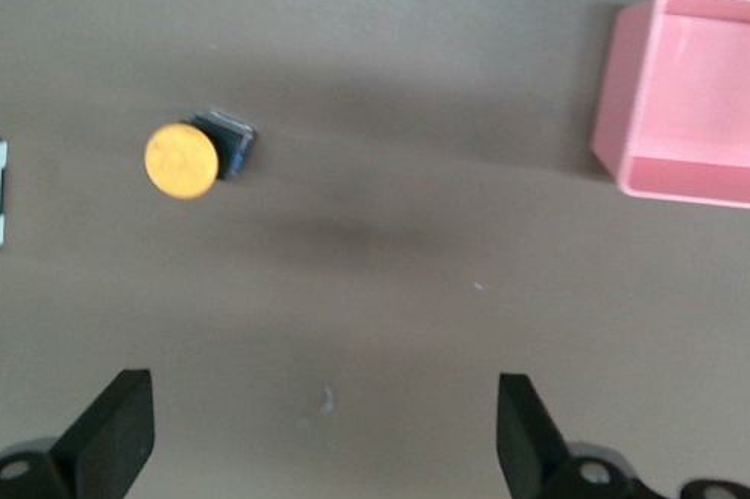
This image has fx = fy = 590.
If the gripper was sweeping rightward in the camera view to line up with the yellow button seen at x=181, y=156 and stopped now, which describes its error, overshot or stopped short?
Overshot.

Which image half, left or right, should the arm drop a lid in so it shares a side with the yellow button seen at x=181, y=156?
Left.

